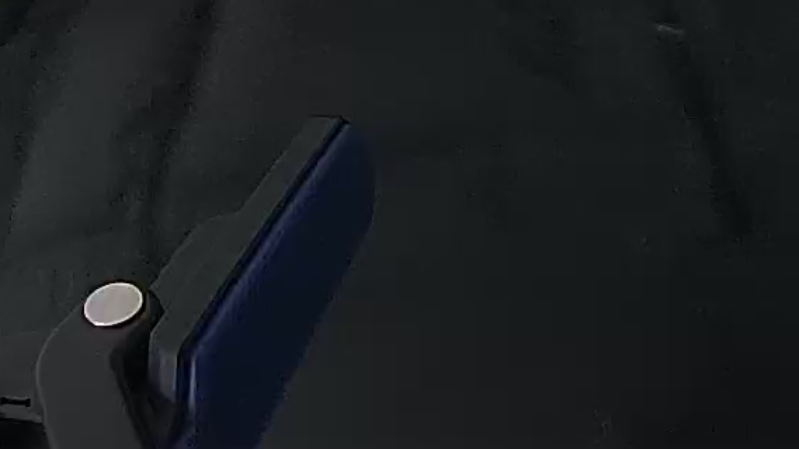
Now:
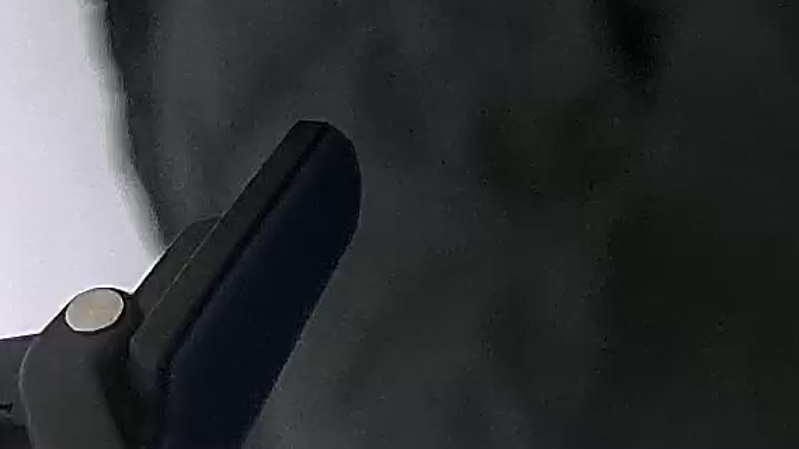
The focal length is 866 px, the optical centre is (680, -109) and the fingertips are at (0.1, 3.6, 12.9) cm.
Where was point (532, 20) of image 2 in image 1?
[650, 194]
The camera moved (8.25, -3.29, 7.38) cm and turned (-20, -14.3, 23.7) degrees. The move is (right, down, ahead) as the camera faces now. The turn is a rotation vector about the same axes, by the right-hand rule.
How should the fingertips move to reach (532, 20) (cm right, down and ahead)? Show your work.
Same point in image 1: (650, 194)
Lens distortion: small
Without the rotation = (650, 194) rotated by (20, 14.3, -23.7) degrees = (923, -166)
Parallax in x = 923 - 532 = 391 px
Pixels from centre = 923 - 680 = 243 px
Depth = (focal length · move right - pixels from centre · move ahead) / parallax = (866 · 8.25 - 243 · 7.38) / 391 = (7144.5 - 1793.34) / 391 = 5351.16 / 391 = 13.7 cm
Right of the camera = (x - centre x) · depth / focal length = (532 - 680) · 13.7 / 866 = -2.3 cm
Down from the camera = (y - centre y) · depth / focal length = (20 - (-109)) · 13.7 / 866 = 2.0 cm
Offset = (right, down, depth) - fingertips = (-2.3, 2.0, 13.7) - (0.1, 3.6, 12.9) = (-2.4, -1.6, 0.8) cm
Is that point where the fingertips would close? maybe
